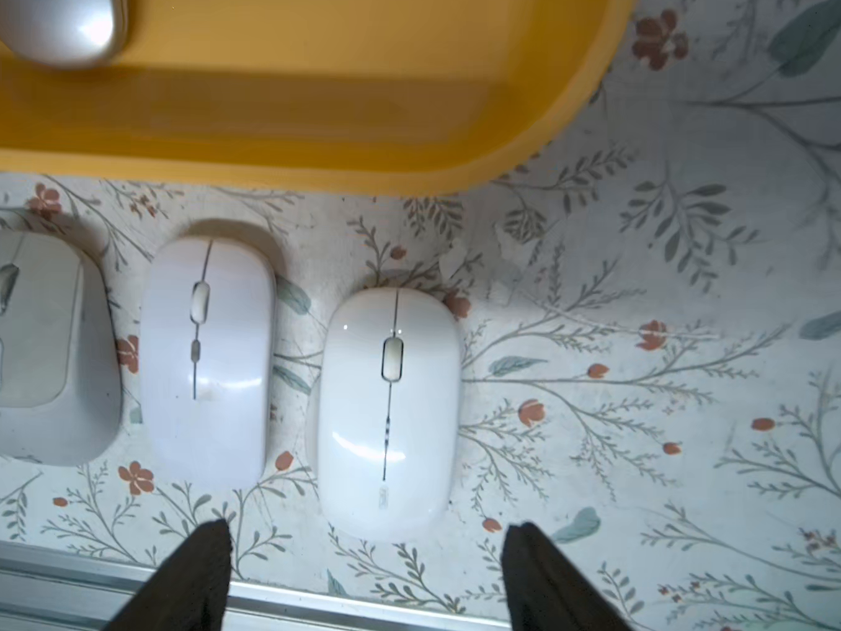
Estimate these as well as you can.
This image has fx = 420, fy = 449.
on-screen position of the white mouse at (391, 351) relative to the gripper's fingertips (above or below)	Above.
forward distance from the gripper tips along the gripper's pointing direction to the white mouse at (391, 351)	7.9 cm.
